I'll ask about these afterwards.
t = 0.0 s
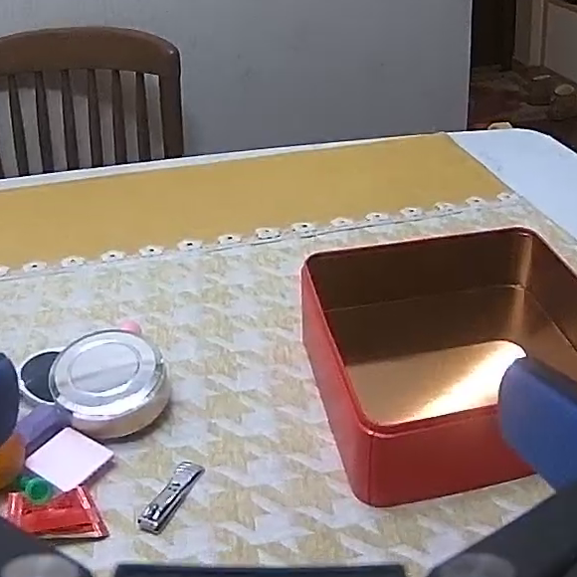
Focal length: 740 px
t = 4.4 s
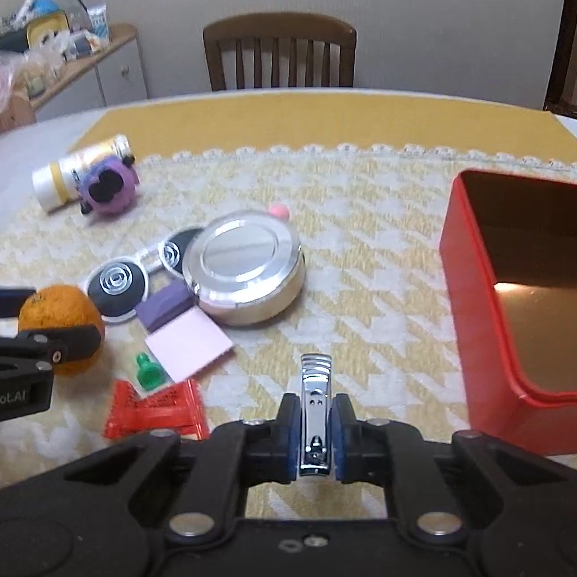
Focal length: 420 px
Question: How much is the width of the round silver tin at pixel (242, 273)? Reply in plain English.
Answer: Around 72 millimetres across.

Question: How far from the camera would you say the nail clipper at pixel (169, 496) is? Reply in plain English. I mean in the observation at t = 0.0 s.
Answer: 396 millimetres.

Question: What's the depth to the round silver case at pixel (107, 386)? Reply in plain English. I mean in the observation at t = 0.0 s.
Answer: 444 millimetres, roughly.

